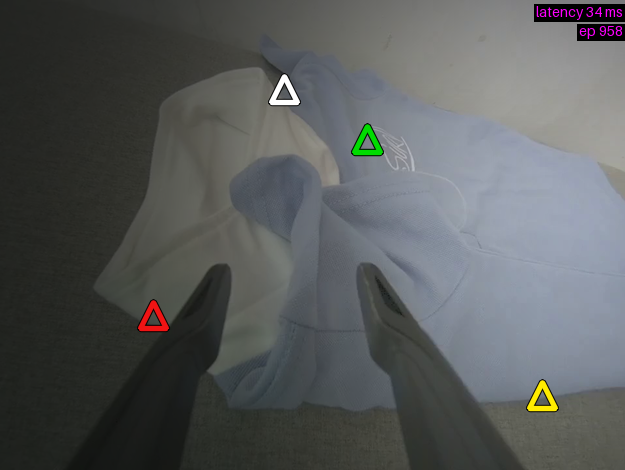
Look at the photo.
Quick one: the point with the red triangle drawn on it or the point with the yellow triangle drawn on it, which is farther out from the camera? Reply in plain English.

Looking at the point with the yellow triangle drawn on it and the point with the red triangle drawn on it, the one further back is the point with the yellow triangle drawn on it.

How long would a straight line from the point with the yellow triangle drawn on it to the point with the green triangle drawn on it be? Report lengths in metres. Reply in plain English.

In the real scene, the point with the yellow triangle drawn on it and the point with the green triangle drawn on it are separated by 0.217 m, point to point.

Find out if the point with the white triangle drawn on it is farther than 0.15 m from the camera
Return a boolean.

True

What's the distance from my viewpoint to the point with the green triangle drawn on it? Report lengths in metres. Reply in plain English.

The point with the green triangle drawn on it sits 0.275 m from the camera.

